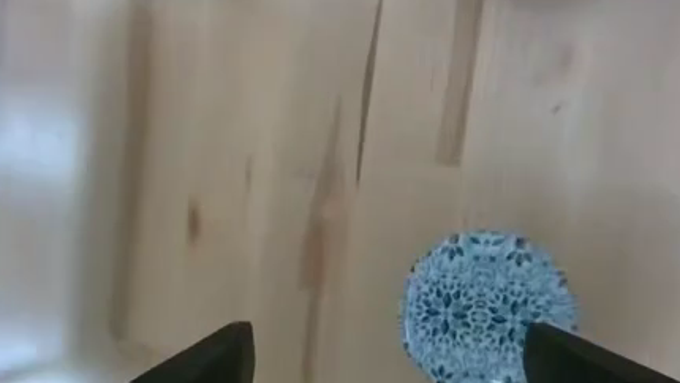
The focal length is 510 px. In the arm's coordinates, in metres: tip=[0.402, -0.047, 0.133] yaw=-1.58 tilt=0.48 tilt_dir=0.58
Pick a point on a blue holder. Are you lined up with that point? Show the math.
Blue holder: at (491, 314)
Where the gripper would land: (444, 310)
Gap right in the image ≈ 0.019 m
Gap up in the image ≈ -0.002 m
Image right, in the arm's axes = (cos(yaw), sin(yaw)) = (cos(-1.58), sin(-1.58)) = (-0.009, -1.000)
Image up, in the arm's axes = (-sin(yaw), cos(yaw)) = (1.000, -0.009)
Move = gap right × image right + gap up × image up = 0.019 × (-0.009, -1.000) + (-0.002) × (1.000, -0.009) = (-0.002, -0.019) m
New position = tip + move = (0.402, -0.047) + (-0.002, -0.019) = (0.400, -0.066) m
Length of the move = √((-0.002)² + (-0.019)²) = 0.019 m
Lined up (within 0.02 m)? 0.019 < 0.02, so yes
